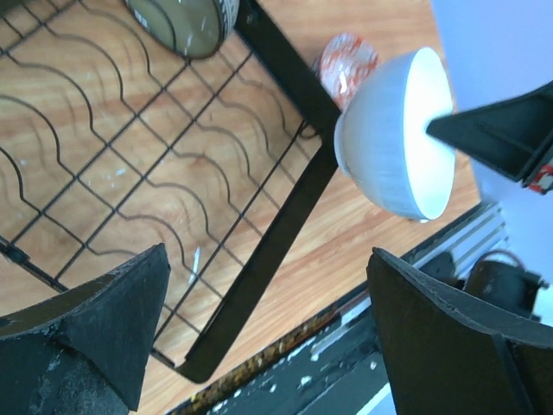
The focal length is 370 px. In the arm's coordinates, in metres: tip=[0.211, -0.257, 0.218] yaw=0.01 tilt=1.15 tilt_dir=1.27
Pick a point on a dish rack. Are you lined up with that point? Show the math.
Dish rack: at (92, 147)
Going straight down, the gripper lands at: (131, 262)
Gap right in the image ≈ -0.039 m
Gap up in the image ≈ 0.092 m
Image right, in the arm's axes = (cos(yaw), sin(yaw)) = (cos(0.01), sin(0.01)) = (1.000, 0.010)
Image up, in the arm's axes = (-sin(yaw), cos(yaw)) = (-0.010, 1.000)
Move = gap right × image right + gap up × image up = -0.039 × (1.000, 0.010) + 0.092 × (-0.010, 1.000) = (-0.040, 0.092) m
Goal = tip + move = (0.211, -0.257) + (-0.040, 0.092) = (0.171, -0.165) m
Distance to move = √((-0.040)² + 0.092²) = 0.100 m
Lined up (within 0.02 m)? 0.100 ≥ 0.02, so no
